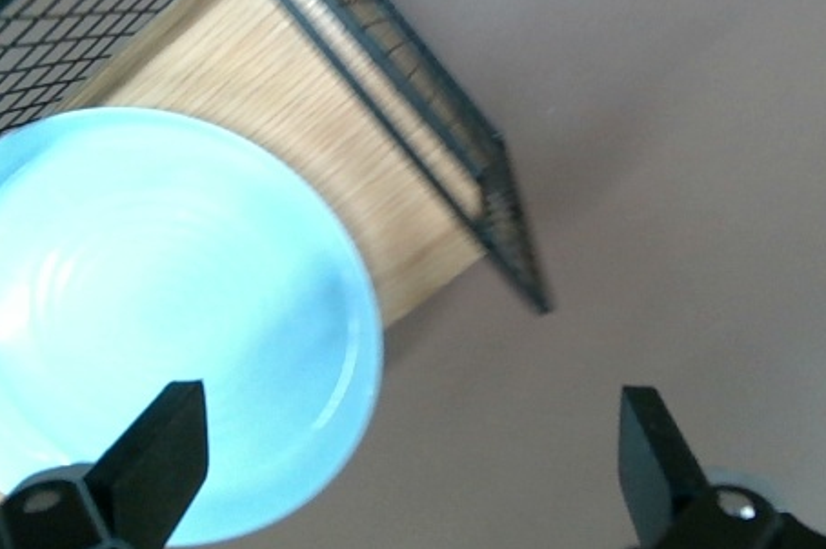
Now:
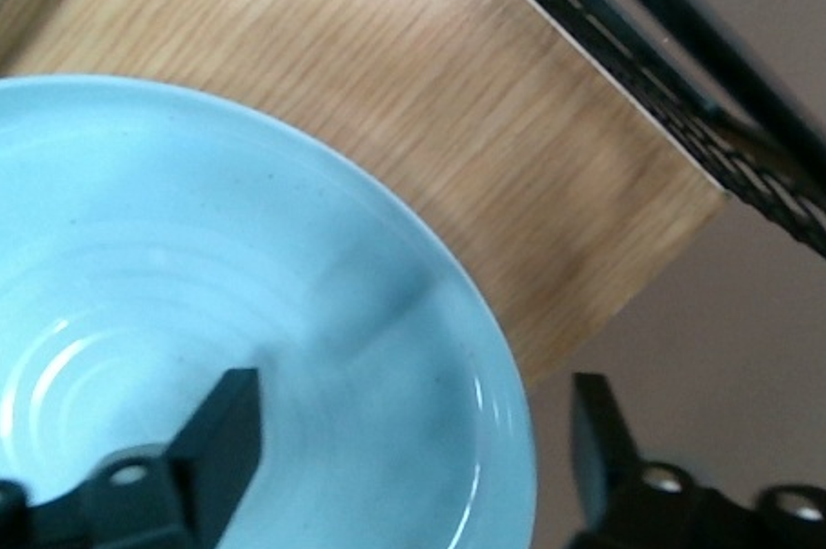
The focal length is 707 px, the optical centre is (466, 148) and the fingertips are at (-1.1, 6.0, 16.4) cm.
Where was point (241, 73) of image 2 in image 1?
[244, 116]
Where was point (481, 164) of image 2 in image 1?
[374, 186]
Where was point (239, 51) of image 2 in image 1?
[245, 103]
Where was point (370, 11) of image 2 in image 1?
[321, 92]
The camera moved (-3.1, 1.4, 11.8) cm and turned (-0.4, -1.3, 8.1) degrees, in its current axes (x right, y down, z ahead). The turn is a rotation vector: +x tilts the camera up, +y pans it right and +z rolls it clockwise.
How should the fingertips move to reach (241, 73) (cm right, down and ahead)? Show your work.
Same point in image 1: (244, 116)
Lens distortion: small
Without the rotation = (244, 116) rotated by (0.4, 1.3, -8.1) degrees = (259, 142)
Disparity in y = 142 − 73 = 69 px
Pixels from centre = 142 − 148 = -6 px
Depth = (focal length × move down − pixels from centre × move ahead) ÷ disparity = (707 × 1.4 − (-6) × 11.8) ÷ 69 = (989.8 − (-70.8)) ÷ 69 = 1060.6 ÷ 69 = 15.4 cm
Right of the camera = (x − centre x) × depth ÷ focal length = (241 − 466) × 15.4 ÷ 707 = -4.9 cm
Down from the camera = (y − centre y) × depth ÷ focal length = (73 − 148) × 15.4 ÷ 707 = -1.6 cm
From the fingertips = (right, down, depth) − fingertips = (-4.9, -1.6, 15.4) − (-1.1, 6.0, 16.4) = (-3.8, -7.6, -1.0) cm
Would closing now pinch that exact spot? no
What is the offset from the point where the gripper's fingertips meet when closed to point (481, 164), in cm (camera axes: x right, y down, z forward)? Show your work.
Same point in image 1: (374, 186)
Lens distortion: small
Without the rotation = (374, 186) rotated by (0.4, 1.3, -8.1) degrees = (396, 192)
Disparity in x = 396 − 481 = -85 px
Pixels from centre = 396 − 466 = -70 px
Depth = (focal length × move right − pixels from centre × move ahead) ÷ disparity = (707 × (-3.1) − (-70) × 11.8) ÷ (-85) = (-2191.7 − (-826)) ÷ (-85) = -1365.7 ÷ (-85) = 16.1 cm
Right of the camera = (x − centre x) × depth ÷ focal length = (481 − 466) × 16.1 ÷ 707 = 0.3 cm
Down from the camera = (y − centre y) × depth ÷ focal length = (164 − 148) × 16.1 ÷ 707 = 0.4 cm
From the fingertips = (right, down, depth) − fingertips = (0.3, 0.4, 16.1) − (-1.1, 6.0, 16.4) = (1.4, -5.6, -0.3) cm
Would closing now pinch that exact spot? no
